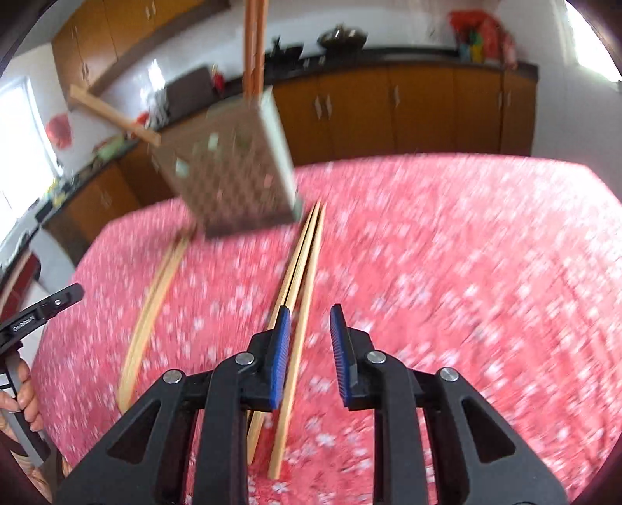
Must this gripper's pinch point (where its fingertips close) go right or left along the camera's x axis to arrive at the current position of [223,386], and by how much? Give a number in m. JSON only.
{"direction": "left", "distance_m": 0.028}

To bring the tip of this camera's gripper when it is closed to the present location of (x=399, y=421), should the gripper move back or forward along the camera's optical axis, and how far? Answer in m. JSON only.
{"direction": "back", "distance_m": 0.081}

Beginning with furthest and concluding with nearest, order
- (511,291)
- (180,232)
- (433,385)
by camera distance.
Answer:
1. (180,232)
2. (511,291)
3. (433,385)

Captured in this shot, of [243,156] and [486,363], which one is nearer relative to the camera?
[486,363]

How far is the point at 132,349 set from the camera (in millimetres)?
192

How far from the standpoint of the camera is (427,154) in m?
1.289

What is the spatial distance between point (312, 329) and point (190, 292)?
14.5 cm

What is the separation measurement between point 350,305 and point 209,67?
2.022 meters

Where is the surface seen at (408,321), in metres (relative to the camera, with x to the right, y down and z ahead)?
(0.073, 0.051, 0.164)

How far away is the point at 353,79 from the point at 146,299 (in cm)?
130.4

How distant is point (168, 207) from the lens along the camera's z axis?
1.350 ft

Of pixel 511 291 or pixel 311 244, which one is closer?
pixel 511 291

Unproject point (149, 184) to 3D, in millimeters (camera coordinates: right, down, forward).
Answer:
(-1198, -504, 1442)

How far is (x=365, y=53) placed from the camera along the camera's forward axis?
1247mm

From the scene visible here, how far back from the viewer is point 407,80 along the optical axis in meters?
0.977

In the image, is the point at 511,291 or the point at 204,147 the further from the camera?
the point at 204,147

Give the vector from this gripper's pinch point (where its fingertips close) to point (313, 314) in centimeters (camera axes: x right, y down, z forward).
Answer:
(0.1, 1.3, 5.9)

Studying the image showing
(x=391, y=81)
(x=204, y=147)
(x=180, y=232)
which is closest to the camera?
(x=204, y=147)

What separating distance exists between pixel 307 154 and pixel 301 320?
1.318 m

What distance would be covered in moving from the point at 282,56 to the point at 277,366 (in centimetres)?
152.7

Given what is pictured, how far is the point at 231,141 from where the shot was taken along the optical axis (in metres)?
0.196

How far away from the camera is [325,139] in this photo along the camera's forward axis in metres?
1.272

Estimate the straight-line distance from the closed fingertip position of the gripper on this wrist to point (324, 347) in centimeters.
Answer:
5.0

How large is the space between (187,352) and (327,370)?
126 mm

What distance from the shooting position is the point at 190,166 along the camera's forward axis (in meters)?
0.213

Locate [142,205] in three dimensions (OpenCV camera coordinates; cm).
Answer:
(-136.6, -38.1, 157.7)

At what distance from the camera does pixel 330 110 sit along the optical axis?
114.2cm
